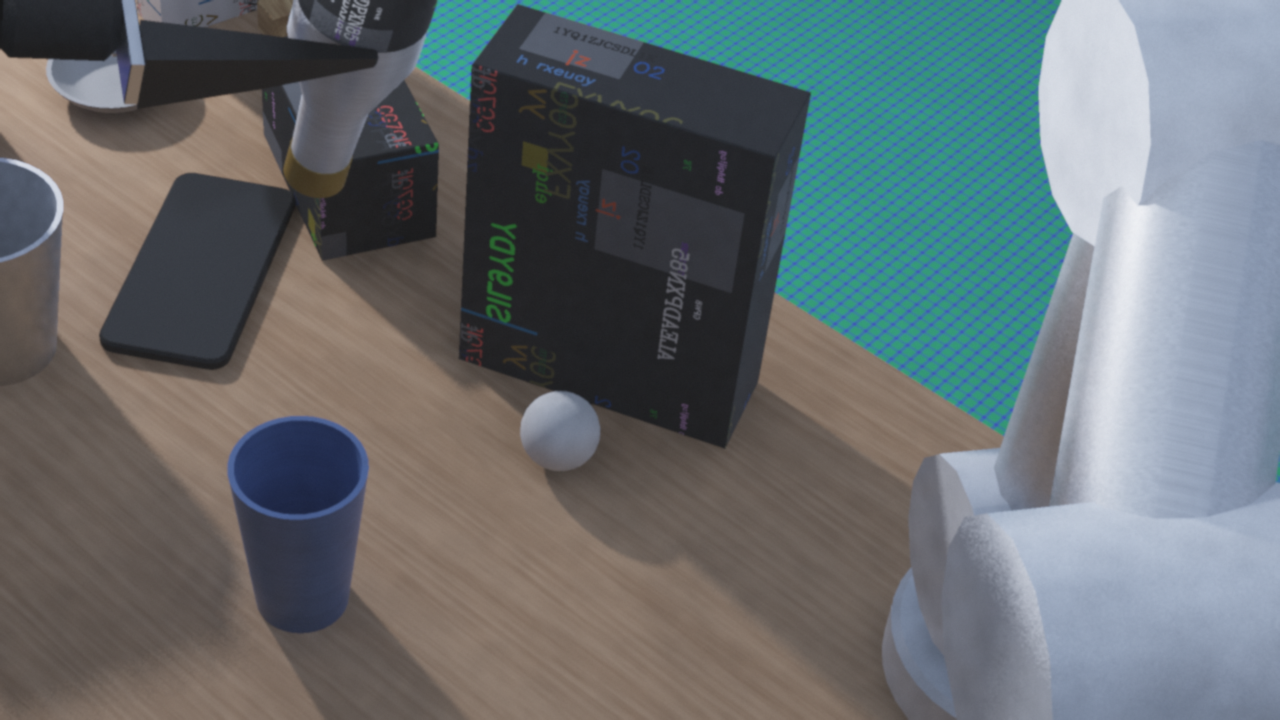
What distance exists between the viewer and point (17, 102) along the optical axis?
134.1 cm

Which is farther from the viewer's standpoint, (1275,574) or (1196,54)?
(1196,54)

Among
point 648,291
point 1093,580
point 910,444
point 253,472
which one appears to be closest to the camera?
point 1093,580

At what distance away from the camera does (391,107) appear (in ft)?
4.117

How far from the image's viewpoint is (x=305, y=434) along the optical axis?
104.5 centimetres

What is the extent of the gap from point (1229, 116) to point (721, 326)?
0.398 metres

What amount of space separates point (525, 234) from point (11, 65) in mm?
429

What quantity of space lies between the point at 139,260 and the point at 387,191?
0.484 feet

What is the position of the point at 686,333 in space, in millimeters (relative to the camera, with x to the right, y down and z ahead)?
(25, -14, 1138)

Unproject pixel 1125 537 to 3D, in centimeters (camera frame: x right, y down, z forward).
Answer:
(16.1, 5.9, 71.2)

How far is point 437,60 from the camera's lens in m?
2.402

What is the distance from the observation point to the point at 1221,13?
781mm

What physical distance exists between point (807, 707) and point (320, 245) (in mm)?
407

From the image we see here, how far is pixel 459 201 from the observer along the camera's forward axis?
1.312 meters

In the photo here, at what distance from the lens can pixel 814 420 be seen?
1.207 metres

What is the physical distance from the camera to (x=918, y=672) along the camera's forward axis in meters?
1.045

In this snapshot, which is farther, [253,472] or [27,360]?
[27,360]
